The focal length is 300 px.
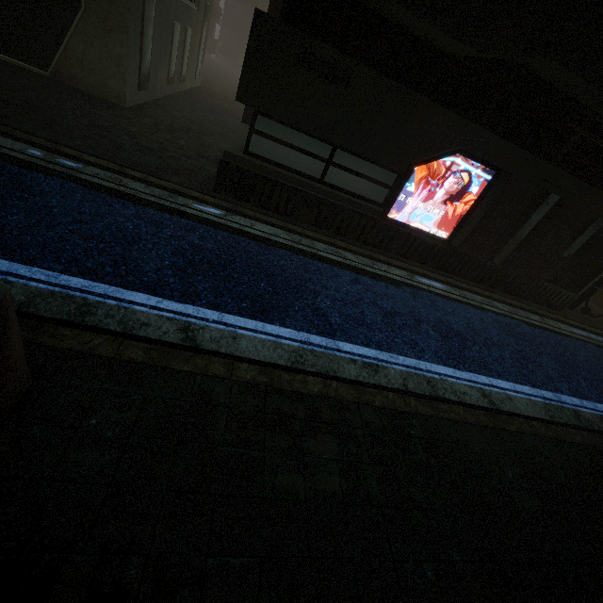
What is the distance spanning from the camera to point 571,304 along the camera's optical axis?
11.3m

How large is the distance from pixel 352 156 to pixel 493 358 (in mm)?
5589

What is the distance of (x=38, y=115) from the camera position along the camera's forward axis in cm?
691

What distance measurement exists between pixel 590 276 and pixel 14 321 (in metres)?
13.6

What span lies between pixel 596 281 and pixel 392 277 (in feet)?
28.5

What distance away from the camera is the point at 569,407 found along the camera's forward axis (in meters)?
5.97

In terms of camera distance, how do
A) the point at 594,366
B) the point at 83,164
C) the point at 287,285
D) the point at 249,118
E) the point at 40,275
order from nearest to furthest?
the point at 40,275 → the point at 287,285 → the point at 83,164 → the point at 594,366 → the point at 249,118

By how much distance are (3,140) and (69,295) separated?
14.9ft

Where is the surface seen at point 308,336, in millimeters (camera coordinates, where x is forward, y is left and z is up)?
(4645, -109, -544)

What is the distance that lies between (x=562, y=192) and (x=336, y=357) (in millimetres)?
8079

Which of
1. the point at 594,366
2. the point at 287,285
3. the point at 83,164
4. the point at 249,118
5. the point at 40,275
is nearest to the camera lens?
the point at 40,275

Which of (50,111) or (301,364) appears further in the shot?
(50,111)

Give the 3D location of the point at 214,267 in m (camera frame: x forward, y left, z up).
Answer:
(5.10, 1.47, 0.58)

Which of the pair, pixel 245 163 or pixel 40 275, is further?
pixel 245 163

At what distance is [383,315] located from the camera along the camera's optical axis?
6000 mm

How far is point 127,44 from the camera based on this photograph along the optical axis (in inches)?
350

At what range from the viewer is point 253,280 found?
524 centimetres

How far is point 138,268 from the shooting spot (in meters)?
4.37

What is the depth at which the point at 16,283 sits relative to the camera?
3449 millimetres

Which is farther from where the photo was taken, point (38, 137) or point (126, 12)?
point (126, 12)

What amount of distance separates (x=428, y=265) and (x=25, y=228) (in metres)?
9.01

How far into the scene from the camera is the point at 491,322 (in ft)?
25.4

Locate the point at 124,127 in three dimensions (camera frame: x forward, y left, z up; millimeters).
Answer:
(8391, 4916, 4838)
